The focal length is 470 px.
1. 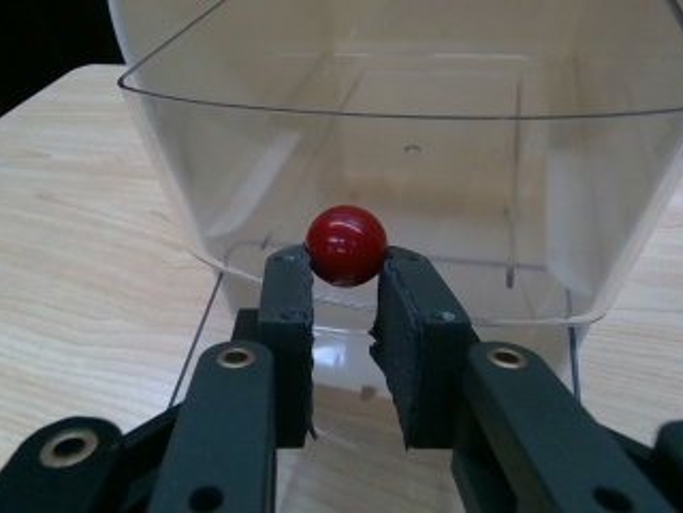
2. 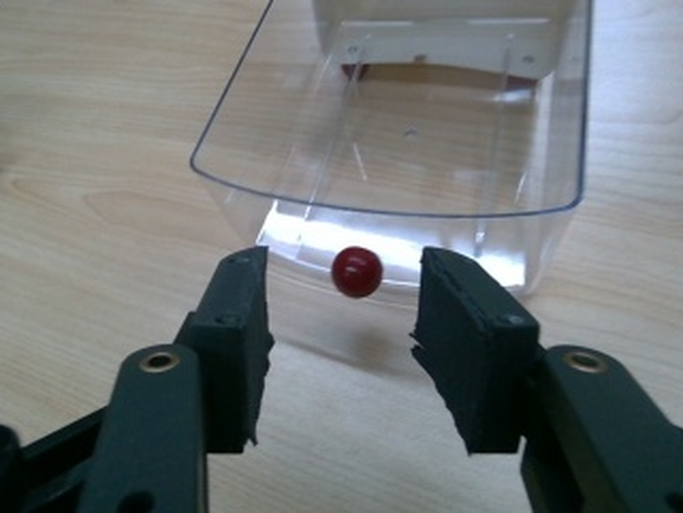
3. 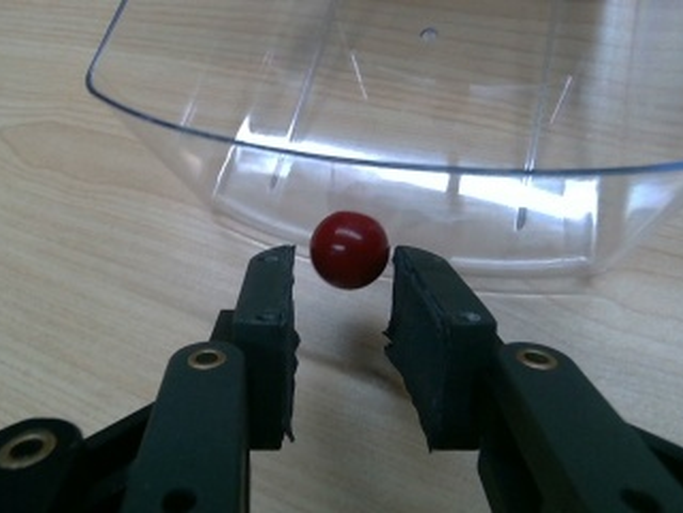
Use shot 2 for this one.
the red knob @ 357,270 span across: 0.7 in
